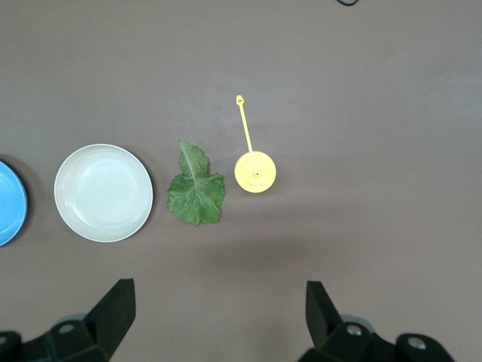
Input: How much jaw opening does the crinkled green lettuce leaf at <196, 192> require in mm?
Output: 110 mm
Input: How far is the blue plate at <8, 203> from me, looking through this camera in mm?
Output: 594 mm
Input: For this photo, is the beige-white plate at <104, 192> or the yellow squeeze bottle at <256, 170> closer to the camera?
Output: The yellow squeeze bottle
